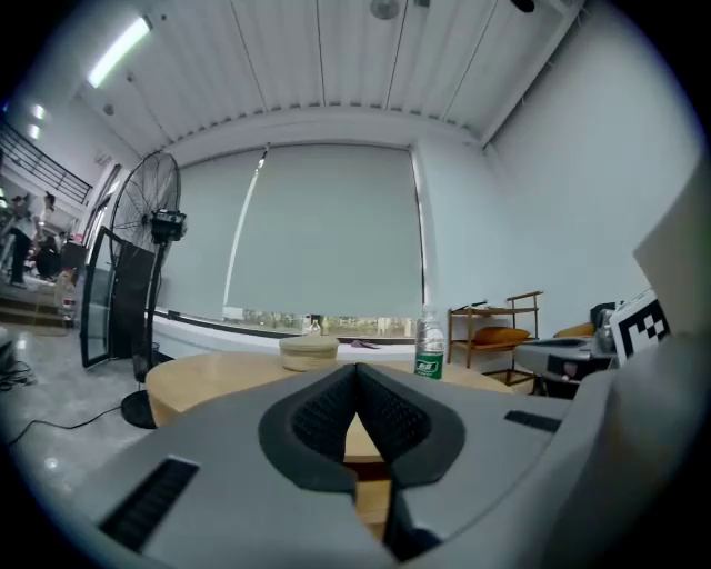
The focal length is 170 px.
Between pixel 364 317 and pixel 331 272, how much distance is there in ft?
1.677

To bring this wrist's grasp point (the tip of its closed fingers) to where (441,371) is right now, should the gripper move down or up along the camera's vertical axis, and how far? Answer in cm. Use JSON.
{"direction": "down", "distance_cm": 15.9}

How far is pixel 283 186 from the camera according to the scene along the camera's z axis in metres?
1.721

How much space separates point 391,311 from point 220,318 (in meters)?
1.737

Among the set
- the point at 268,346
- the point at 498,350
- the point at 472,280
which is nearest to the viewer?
the point at 498,350

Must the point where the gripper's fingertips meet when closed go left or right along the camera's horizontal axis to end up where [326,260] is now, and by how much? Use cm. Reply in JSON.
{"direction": "left", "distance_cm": 31.2}

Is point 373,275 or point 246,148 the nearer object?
point 373,275

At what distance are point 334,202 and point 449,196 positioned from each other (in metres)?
1.228

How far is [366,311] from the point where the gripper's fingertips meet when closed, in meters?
1.415

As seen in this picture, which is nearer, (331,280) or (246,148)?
(331,280)

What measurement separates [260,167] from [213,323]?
78.49 inches

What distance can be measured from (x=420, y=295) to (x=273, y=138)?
8.999 feet

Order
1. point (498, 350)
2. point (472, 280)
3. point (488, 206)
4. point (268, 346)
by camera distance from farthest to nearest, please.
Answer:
point (488, 206)
point (472, 280)
point (268, 346)
point (498, 350)

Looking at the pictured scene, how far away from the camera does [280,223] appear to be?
63.93 inches

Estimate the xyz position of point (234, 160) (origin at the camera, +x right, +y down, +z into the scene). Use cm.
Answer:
(-177.5, -171.6, 180.3)

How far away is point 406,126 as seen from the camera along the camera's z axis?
5.561 feet

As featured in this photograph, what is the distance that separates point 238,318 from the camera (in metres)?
1.500

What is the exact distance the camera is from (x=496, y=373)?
1.182m

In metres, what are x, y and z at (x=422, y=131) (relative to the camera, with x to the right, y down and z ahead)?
(0.859, -1.976, 1.738)

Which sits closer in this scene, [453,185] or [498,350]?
[498,350]

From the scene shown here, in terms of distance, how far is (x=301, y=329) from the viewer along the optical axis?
1522 millimetres

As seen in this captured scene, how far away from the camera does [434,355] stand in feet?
1.111

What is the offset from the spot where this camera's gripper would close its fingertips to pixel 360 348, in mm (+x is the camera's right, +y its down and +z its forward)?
(11, 523, 1239)

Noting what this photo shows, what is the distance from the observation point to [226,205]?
1656mm

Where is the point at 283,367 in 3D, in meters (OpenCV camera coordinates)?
(-0.281, 0.332, 0.565)

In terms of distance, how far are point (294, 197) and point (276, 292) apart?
105.9 centimetres

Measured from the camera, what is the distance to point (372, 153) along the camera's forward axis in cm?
188.2
